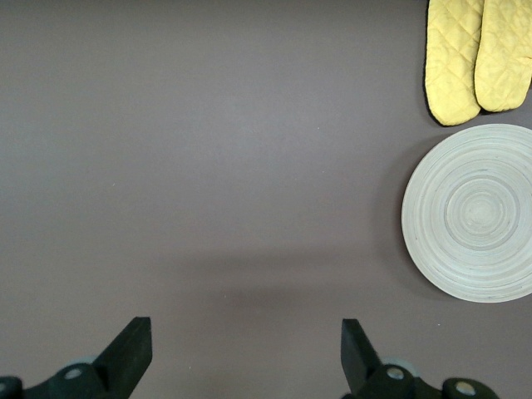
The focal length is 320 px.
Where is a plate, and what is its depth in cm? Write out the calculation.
Pixel: (466, 218)
Opposite edges: (466, 130), (466, 299)
Size in pixels = 299 − 130 = 169 px
Real size ≈ 28.5 cm
Depth = focal length × real size / size in pixels = 320 × 28.5 / 169 = 54.0 cm
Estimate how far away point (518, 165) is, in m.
0.534
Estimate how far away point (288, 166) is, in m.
0.560
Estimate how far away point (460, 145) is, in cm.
52.8
